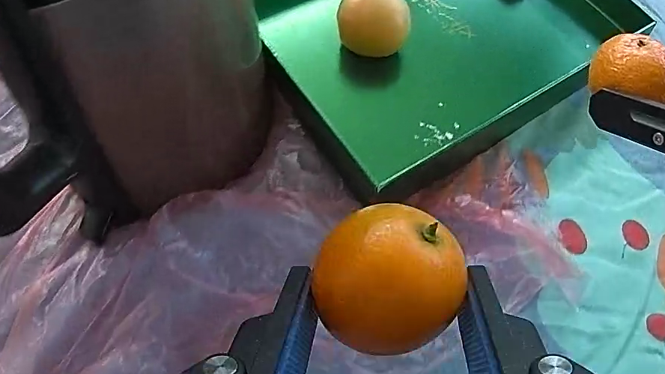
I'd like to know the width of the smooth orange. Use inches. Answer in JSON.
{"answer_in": 1.5}
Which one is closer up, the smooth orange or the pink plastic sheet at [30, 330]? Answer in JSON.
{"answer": "smooth orange"}
